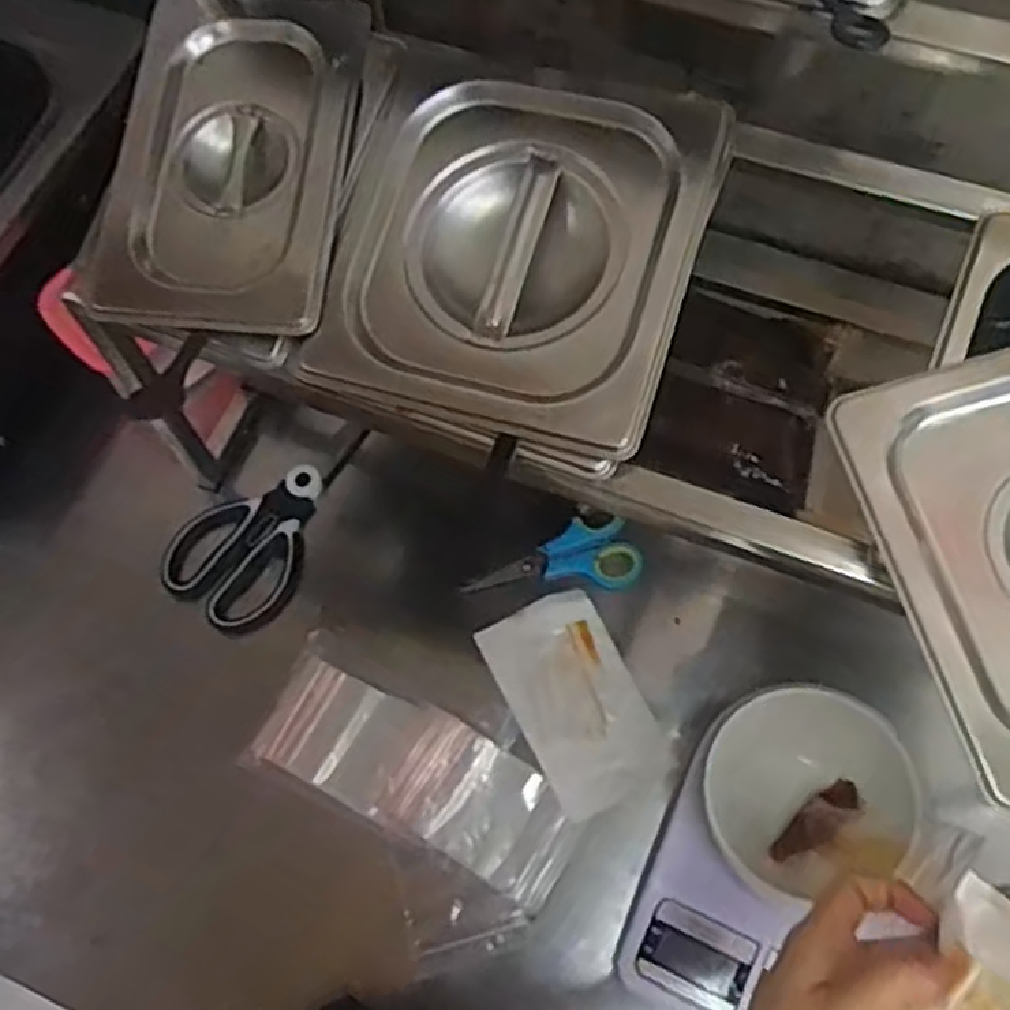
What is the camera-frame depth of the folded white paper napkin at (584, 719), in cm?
59.4
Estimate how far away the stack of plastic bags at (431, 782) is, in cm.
58.0
